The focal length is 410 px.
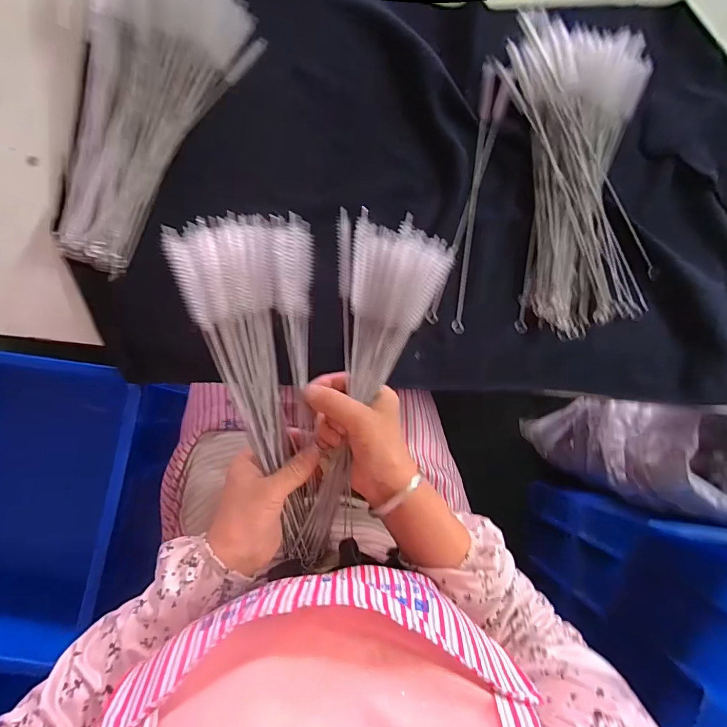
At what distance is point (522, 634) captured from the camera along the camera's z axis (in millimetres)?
318

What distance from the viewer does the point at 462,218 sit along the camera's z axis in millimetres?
445

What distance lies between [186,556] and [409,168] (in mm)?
437

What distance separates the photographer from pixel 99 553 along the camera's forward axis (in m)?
0.557

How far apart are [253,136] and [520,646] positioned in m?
0.551

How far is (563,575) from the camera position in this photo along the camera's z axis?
2.789ft

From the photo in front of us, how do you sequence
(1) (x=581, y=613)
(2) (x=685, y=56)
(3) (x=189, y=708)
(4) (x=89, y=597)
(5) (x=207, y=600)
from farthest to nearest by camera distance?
(1) (x=581, y=613), (4) (x=89, y=597), (2) (x=685, y=56), (5) (x=207, y=600), (3) (x=189, y=708)

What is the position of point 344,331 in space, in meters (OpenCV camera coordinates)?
(-0.016, -0.026, 0.340)

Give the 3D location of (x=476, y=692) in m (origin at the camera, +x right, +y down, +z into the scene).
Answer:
(0.060, 0.173, 0.210)

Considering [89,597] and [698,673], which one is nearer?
[698,673]

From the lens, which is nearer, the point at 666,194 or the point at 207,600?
the point at 207,600

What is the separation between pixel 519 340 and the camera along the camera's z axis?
0.442 m

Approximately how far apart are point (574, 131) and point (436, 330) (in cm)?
26.0

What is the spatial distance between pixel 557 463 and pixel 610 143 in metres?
0.811

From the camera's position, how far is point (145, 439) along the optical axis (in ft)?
2.033

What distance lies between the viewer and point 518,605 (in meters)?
0.329

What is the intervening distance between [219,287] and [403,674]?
0.275m

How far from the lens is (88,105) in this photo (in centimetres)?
41.9

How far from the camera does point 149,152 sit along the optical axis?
41.7 cm

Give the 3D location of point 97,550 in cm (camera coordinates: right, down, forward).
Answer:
(-36.6, 25.7, 55.8)

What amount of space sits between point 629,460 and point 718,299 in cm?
40.4

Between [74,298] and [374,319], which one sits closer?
[374,319]

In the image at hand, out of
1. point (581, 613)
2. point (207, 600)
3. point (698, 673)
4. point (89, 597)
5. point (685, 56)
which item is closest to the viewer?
point (207, 600)
